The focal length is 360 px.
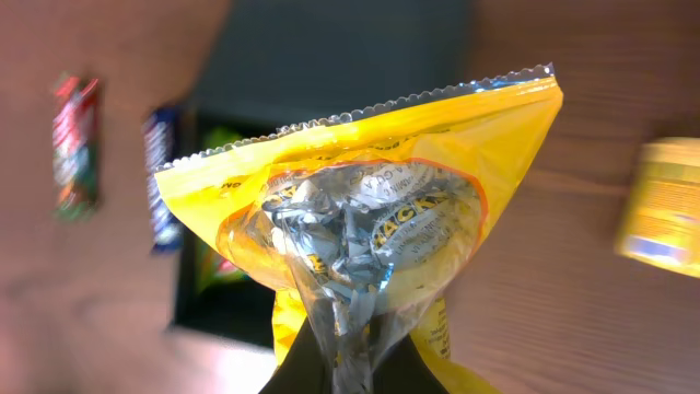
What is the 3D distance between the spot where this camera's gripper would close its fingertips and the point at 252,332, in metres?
0.220

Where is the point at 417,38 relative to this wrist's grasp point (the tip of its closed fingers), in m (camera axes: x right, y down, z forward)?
(0.054, -0.155, 0.178)

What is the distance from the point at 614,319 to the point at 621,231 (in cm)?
7.6

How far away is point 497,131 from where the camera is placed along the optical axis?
0.087m

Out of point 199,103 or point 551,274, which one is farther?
point 551,274

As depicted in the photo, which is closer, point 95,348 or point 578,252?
point 578,252

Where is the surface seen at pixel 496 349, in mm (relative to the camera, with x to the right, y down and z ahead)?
(135, 140, 319)

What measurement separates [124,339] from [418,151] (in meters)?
0.434

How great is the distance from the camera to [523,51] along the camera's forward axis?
11.89 inches

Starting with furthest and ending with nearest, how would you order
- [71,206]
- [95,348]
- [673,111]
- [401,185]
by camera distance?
[95,348], [71,206], [673,111], [401,185]

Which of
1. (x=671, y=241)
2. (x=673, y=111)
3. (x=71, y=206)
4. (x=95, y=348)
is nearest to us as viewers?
(x=671, y=241)

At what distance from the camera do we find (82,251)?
389 mm

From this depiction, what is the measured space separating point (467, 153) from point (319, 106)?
0.187 m

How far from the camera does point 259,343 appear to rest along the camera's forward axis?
27.6 cm

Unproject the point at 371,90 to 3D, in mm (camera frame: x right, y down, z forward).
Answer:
(18, -77, 259)

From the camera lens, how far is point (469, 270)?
1.049 feet

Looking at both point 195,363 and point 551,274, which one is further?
point 195,363

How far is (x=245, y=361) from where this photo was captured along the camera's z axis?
14.30 inches

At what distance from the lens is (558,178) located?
0.303 m

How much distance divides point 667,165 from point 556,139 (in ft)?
0.249

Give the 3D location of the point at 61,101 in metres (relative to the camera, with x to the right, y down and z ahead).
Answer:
(-0.286, -0.094, 0.352)

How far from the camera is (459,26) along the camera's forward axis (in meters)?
0.273

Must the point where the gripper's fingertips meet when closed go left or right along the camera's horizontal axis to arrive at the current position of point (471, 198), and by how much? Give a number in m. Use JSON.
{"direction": "right", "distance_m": 0.030}

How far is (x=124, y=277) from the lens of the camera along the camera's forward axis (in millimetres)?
382

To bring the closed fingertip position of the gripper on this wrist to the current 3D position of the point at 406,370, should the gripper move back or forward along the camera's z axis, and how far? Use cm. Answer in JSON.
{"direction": "back", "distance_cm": 3.6}

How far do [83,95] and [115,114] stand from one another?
0.038 meters

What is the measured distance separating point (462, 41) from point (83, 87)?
15.16 inches
